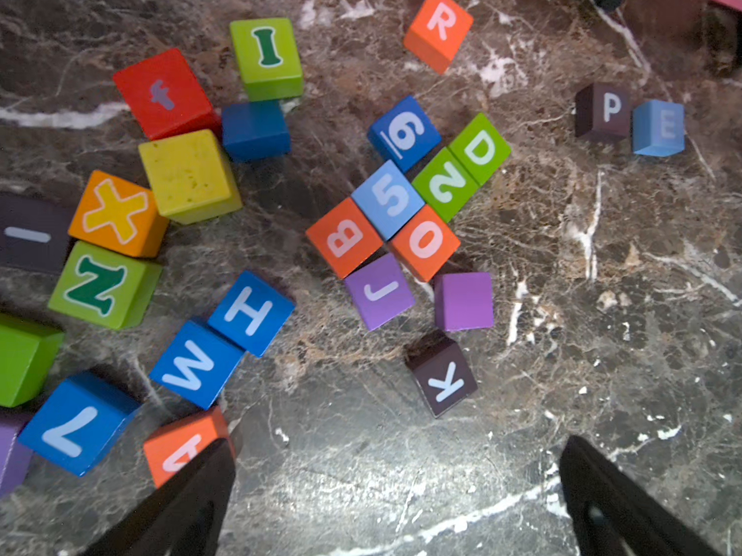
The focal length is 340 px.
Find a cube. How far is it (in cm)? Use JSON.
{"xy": [160, 86], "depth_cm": 14.3}
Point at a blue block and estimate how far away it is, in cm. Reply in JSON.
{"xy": [73, 430], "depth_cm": 14.3}
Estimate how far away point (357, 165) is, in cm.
19.2
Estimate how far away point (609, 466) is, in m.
0.079
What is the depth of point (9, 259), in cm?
14.0
